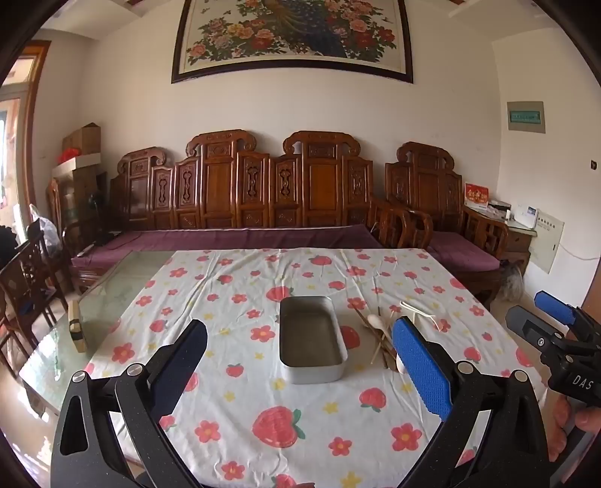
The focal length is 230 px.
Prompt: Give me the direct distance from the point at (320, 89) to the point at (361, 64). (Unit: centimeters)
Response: 37.9 cm

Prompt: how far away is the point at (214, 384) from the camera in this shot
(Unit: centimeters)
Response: 36.0 cm

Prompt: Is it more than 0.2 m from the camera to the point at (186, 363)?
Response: No

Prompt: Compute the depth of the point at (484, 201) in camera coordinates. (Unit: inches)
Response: 57.0 in

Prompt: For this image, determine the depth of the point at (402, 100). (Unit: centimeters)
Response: 129.0 cm

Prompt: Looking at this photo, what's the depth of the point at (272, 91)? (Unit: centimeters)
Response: 128.4 cm

